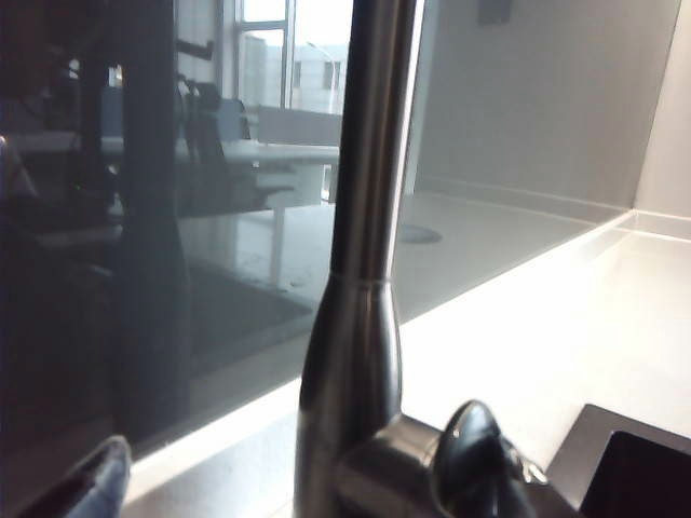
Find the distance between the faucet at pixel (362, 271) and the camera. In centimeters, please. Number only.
18
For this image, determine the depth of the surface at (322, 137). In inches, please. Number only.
11
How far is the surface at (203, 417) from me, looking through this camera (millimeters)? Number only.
248
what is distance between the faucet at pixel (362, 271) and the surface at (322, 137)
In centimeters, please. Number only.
13
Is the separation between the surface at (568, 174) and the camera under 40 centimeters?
nope
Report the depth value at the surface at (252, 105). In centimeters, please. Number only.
24
